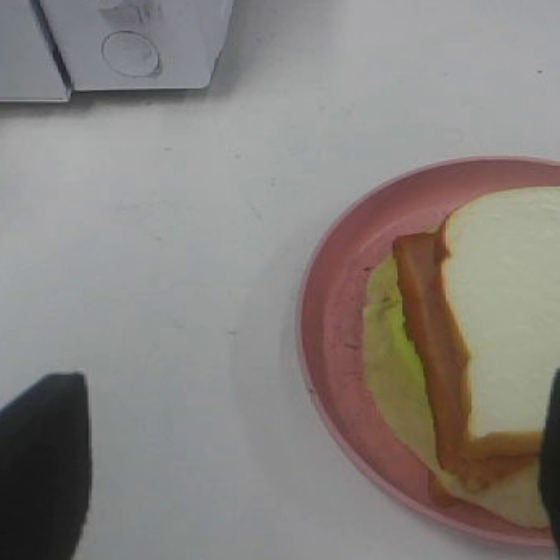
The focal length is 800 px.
Prompt: Does the sandwich at (x=557, y=317) sit on the left-hand side of the gripper in this picture?
Response: no

Prompt: What's the sideways correction so the jaws line up with the round pink plate at (x=340, y=332)?
Response: right 0.018m

